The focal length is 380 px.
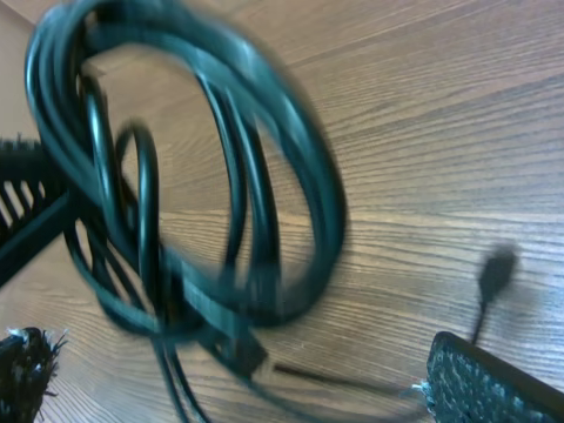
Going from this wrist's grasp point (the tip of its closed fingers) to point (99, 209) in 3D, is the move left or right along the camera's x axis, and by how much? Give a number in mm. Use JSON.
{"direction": "left", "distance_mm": 54}

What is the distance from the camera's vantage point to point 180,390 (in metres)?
0.426

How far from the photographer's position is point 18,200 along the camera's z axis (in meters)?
0.116

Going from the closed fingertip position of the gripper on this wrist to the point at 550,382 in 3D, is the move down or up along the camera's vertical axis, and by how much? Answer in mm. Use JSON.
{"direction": "down", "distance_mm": 73}

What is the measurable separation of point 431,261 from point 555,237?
0.268 ft

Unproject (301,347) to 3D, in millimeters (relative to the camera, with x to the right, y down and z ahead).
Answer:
(17, 127, 361)

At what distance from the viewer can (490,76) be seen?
34.9cm

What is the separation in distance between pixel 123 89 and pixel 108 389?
62.4 cm

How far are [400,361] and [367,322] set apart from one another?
39 mm

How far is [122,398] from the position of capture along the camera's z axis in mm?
476

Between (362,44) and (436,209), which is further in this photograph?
(362,44)

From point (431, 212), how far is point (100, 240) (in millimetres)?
282

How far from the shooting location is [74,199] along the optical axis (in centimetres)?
12.5

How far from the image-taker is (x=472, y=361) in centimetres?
8.3

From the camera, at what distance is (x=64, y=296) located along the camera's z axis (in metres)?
0.663

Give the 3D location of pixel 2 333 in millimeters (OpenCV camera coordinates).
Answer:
(-605, 265, 767)

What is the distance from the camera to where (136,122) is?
0.731 metres

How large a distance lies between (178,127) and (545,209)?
517mm

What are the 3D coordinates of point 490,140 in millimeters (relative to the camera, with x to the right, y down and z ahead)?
(170, -59, 330)

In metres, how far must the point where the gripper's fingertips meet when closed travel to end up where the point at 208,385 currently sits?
0.355

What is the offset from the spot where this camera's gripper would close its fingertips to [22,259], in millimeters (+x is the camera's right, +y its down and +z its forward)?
(-77, -18, 24)

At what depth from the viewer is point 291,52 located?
0.521 m

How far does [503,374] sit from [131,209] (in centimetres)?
9.1

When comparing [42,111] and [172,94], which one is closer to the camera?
[42,111]

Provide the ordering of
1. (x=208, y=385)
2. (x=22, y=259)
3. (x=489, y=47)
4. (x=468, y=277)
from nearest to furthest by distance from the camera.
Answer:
(x=22, y=259) → (x=468, y=277) → (x=489, y=47) → (x=208, y=385)

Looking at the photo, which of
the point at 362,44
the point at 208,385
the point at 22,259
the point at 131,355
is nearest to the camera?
the point at 22,259

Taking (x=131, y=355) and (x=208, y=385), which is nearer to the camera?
(x=208, y=385)
